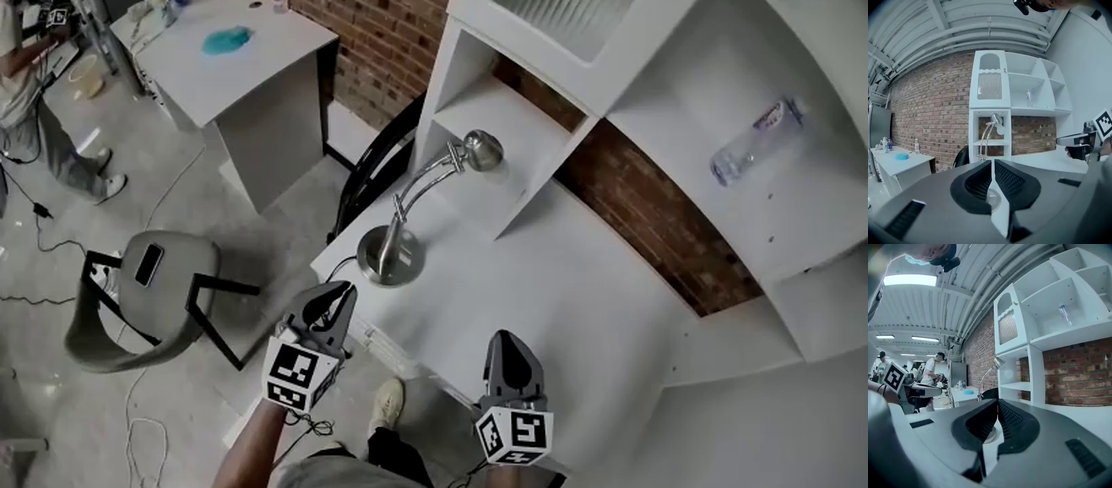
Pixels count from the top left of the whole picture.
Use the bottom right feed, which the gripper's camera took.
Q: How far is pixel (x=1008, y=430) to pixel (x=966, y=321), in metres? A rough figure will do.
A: About 2.49 metres, straight-line.
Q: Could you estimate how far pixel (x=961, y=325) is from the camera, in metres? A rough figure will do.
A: Pixel (x=961, y=325) sits about 1.87 metres away.
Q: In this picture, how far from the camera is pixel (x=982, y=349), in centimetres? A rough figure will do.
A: I'd estimate 155 centimetres.
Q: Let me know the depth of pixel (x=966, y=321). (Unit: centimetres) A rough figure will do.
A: The depth is 197 centimetres.
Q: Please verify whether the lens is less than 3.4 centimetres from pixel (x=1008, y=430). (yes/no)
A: no
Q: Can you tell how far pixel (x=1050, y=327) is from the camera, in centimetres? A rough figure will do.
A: The camera is 40 centimetres from pixel (x=1050, y=327).
